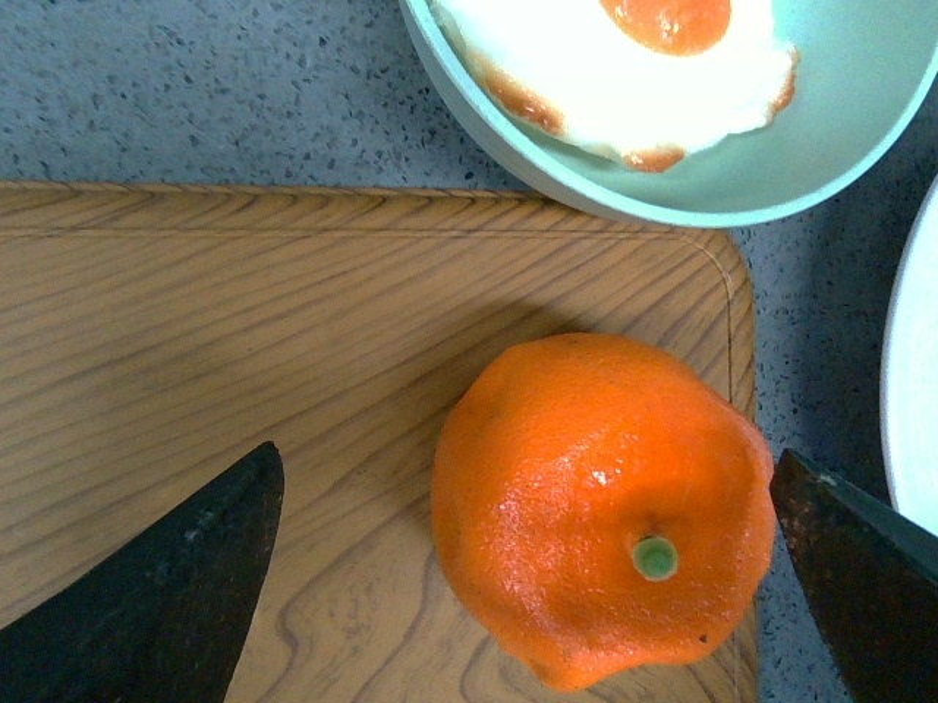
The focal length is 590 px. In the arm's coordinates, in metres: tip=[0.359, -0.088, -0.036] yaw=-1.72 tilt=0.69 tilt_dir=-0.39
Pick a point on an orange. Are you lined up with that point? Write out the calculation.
Orange: pixel (604, 516)
Where the gripper would land if lowered straight down: (526, 465)
Gap right in the picture ≈ 0.013 m
Gap up in the picture ≈ -0.008 m
Picture right, in the arm's axes = (cos(yaw), sin(yaw)) = (cos(-1.72), sin(-1.72)) = (-0.149, -0.989)
Picture up, in the arm's axes = (-sin(yaw), cos(yaw)) = (0.989, -0.149)
Move = gap right · picture right + gap up · picture up = 0.013 · (-0.149, -0.989) + (-0.008) · (0.989, -0.149) = (-0.010, -0.012) m
New position = tip + move = (0.359, -0.088) + (-0.010, -0.012) = (0.349, -0.100) m
Length of the move = √((-0.010)² + (-0.012)²) = 0.016 m
Lined up (within 0.02 m)? 0.016 < 0.02, so yes
